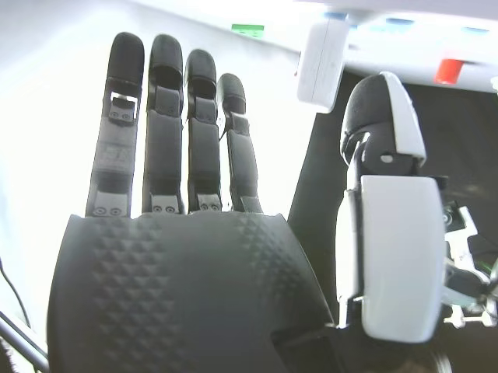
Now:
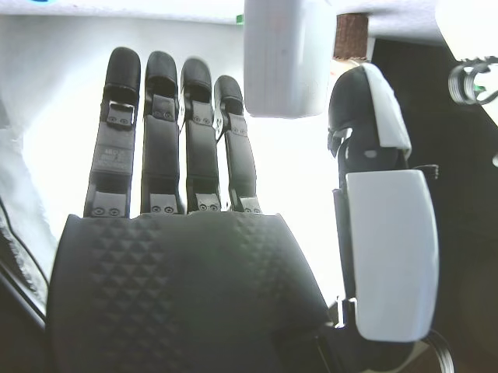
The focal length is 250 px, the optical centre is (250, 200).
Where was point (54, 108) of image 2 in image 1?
[38, 74]
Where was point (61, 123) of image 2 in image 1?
[43, 91]
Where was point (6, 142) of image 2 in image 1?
out of view
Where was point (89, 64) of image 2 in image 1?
[84, 38]
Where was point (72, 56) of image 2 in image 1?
[68, 25]
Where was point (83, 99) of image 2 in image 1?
[72, 70]
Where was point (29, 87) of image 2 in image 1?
[13, 47]
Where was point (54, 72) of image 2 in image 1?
[45, 38]
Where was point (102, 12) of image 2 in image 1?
out of view
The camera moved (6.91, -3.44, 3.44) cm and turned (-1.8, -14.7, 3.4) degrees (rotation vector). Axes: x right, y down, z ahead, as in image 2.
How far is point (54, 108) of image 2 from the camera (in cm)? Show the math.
Match in image 1: (38, 74)
Lens distortion: too large to triangulate
Depth ≈ 32.7 cm
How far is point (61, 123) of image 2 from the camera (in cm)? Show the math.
Match in image 1: (43, 91)
Lens distortion: too large to triangulate
Depth ≈ 33.6 cm
